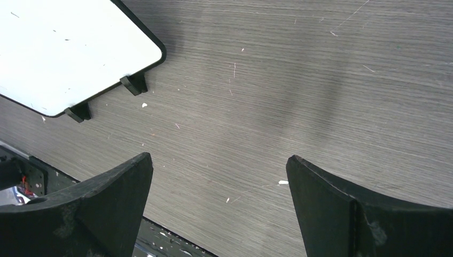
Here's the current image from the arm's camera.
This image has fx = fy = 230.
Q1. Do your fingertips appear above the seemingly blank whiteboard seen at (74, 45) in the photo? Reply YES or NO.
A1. NO.

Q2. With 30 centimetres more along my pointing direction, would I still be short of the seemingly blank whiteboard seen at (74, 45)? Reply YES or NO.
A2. NO

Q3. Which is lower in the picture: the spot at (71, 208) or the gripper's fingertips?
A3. In the picture, the spot at (71, 208) appears lower than the gripper's fingertips.

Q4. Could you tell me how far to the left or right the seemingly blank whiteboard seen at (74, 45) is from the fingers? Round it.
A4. Close to 17 centimetres left.

